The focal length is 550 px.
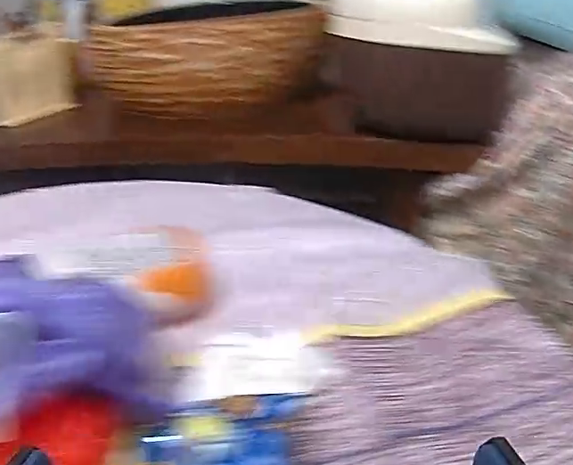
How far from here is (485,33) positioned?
22.88 inches

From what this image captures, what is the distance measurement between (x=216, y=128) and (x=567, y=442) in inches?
22.42

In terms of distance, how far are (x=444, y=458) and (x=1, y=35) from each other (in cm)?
87.8

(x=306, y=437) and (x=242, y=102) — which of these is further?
(x=242, y=102)

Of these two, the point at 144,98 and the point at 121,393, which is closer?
the point at 121,393

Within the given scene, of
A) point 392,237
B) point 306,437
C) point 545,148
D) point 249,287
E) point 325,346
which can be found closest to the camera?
point 306,437

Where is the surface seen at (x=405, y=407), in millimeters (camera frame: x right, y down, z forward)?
(66, 95, 285)

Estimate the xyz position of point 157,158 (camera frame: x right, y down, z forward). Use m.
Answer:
(-0.168, -0.099, 0.700)

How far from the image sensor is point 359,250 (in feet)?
1.386

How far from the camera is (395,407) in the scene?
285 millimetres

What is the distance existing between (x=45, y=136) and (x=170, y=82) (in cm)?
21.5

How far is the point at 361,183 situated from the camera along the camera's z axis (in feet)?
2.380

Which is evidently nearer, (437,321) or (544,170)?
(437,321)

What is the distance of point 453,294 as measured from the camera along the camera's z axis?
0.369 m

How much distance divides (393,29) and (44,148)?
49.5 centimetres

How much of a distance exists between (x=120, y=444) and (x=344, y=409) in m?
0.127

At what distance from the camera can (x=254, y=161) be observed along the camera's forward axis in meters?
0.691

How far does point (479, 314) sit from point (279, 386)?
6.20 inches

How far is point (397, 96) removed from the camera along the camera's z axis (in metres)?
0.620

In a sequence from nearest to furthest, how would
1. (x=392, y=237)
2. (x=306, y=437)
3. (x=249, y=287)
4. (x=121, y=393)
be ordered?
1. (x=121, y=393)
2. (x=306, y=437)
3. (x=249, y=287)
4. (x=392, y=237)

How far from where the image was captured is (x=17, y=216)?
48.9 centimetres

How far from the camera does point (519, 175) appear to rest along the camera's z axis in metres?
0.642

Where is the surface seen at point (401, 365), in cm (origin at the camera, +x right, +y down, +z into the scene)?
(6.9, 7.8, 31.4)
